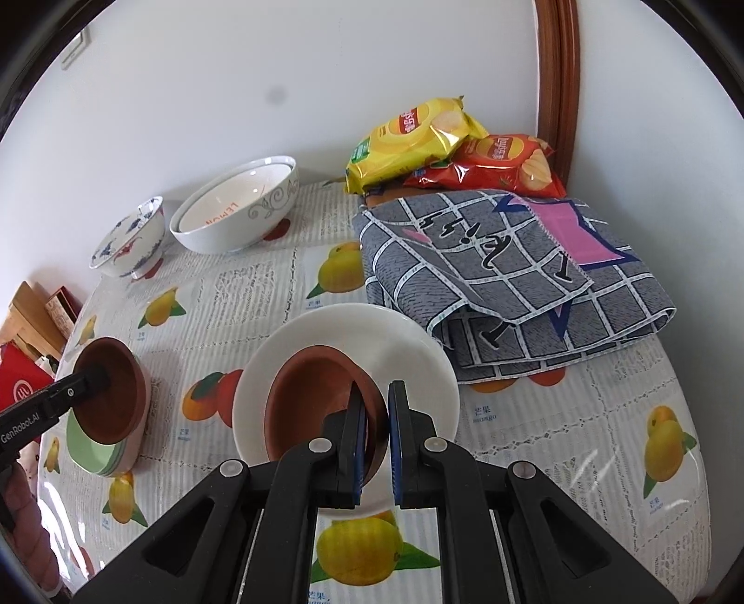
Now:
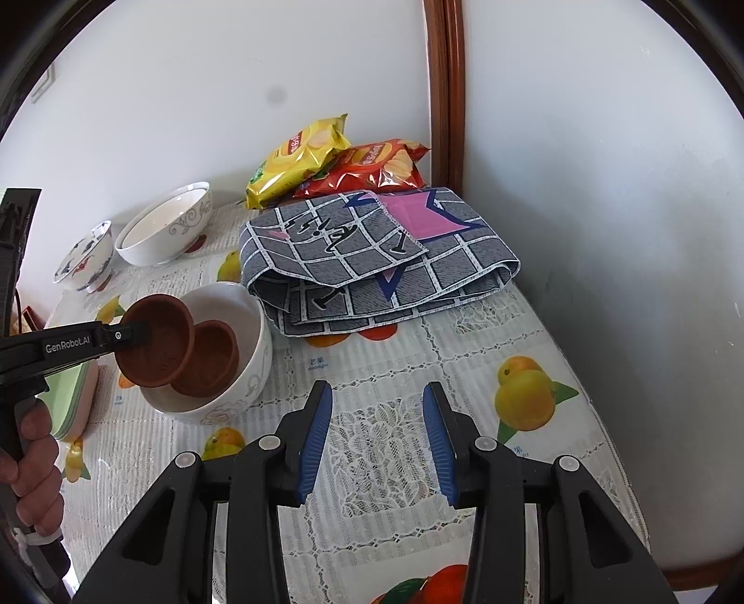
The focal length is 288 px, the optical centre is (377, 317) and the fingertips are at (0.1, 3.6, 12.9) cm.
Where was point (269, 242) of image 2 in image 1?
[418, 249]
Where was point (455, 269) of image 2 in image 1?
[624, 310]
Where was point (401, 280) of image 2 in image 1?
[571, 315]
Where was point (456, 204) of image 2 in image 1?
[603, 226]
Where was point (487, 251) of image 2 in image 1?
[651, 294]
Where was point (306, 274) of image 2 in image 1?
[484, 304]
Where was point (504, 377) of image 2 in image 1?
[651, 428]
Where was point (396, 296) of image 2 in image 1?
[569, 335]
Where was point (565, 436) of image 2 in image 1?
[684, 485]
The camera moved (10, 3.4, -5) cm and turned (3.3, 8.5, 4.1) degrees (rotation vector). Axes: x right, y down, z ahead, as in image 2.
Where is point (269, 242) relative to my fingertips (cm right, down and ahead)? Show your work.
In image 1: (418, 249)
Lens distortion: too large to triangulate
Estimated depth ≈ 25.6 cm
Right of the camera ≈ -10.4 cm
Down from the camera ≈ -7.2 cm
Offset = (right, down, depth) - fingertips = (-10.4, -7.2, 25.6) - (0.1, 3.6, 12.9) = (-10.5, -10.8, 12.7) cm
Between the fingers? no
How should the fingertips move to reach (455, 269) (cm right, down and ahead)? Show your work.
In image 1: (624, 310)
Lens distortion: too large to triangulate
Estimated depth ≈ 24.2 cm
Right of the camera ≈ 6.8 cm
Down from the camera ≈ -4.2 cm
Offset = (right, down, depth) - fingertips = (6.8, -4.2, 24.2) - (0.1, 3.6, 12.9) = (6.7, -7.8, 11.3) cm
Between the fingers? no
